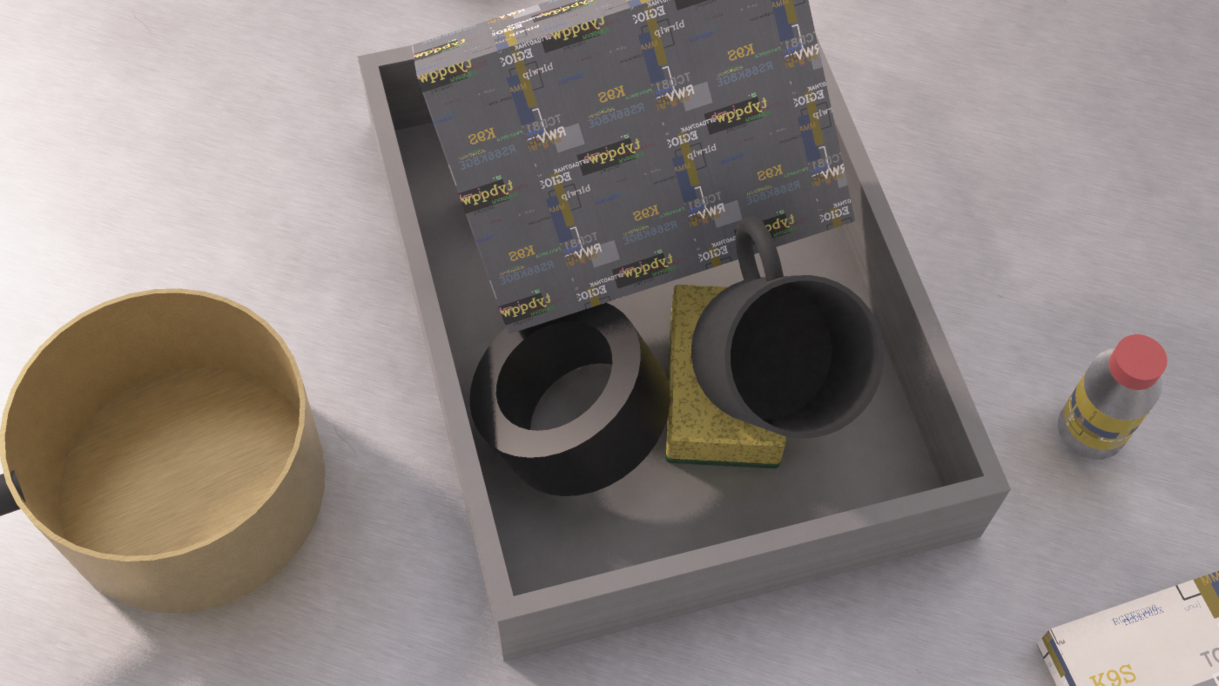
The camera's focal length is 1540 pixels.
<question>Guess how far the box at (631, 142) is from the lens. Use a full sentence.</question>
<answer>The distance from the camera to the box at (631, 142) is 0.876 m.</answer>
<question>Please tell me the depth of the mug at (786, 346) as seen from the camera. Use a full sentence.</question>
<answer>The mug at (786, 346) has a depth from the camera of 0.928 m.</answer>
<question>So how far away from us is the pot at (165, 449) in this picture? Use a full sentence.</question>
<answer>The pot at (165, 449) lies at roughly 0.955 m from the camera.</answer>
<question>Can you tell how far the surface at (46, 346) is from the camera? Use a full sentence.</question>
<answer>Judging by eye, the surface at (46, 346) is 0.886 m from the camera.</answer>
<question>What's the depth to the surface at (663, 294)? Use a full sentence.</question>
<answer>Judging by eye, the surface at (663, 294) is 1.015 m from the camera.</answer>
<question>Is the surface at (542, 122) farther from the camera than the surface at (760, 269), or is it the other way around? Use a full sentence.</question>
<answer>For the surface at (542, 122) versus the surface at (760, 269), the deeper object is the surface at (760, 269).</answer>
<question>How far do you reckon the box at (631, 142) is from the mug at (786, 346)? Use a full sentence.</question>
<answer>Measured in 3D, the distance from the box at (631, 142) to the mug at (786, 346) is 0.159 m.</answer>
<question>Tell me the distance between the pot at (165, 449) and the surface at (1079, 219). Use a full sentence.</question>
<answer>A straight line from the pot at (165, 449) to the surface at (1079, 219) would be 0.625 m long.</answer>
